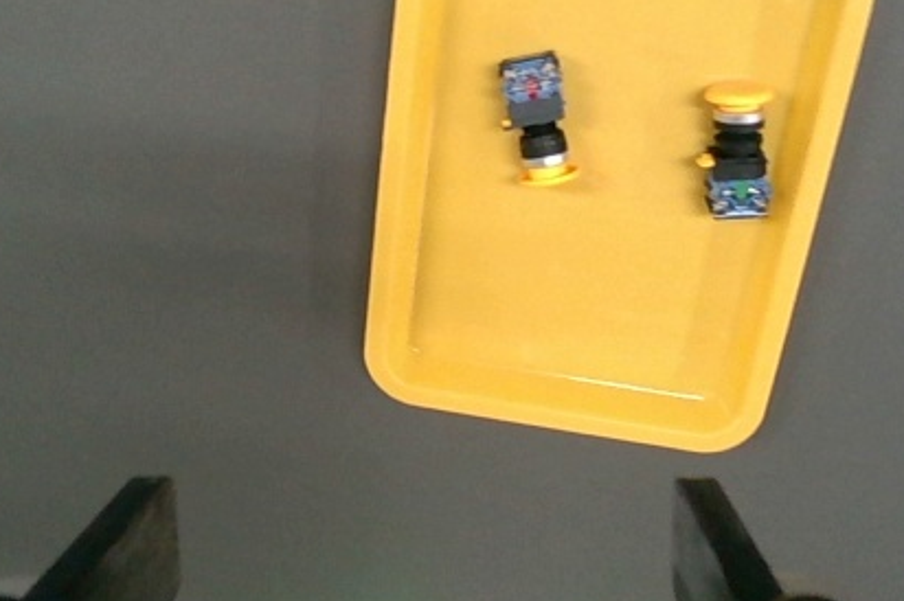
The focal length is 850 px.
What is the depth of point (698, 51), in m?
0.513
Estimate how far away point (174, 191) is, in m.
0.584
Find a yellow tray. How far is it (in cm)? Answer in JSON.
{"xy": [586, 305], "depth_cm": 57.3}
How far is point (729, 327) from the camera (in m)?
0.565
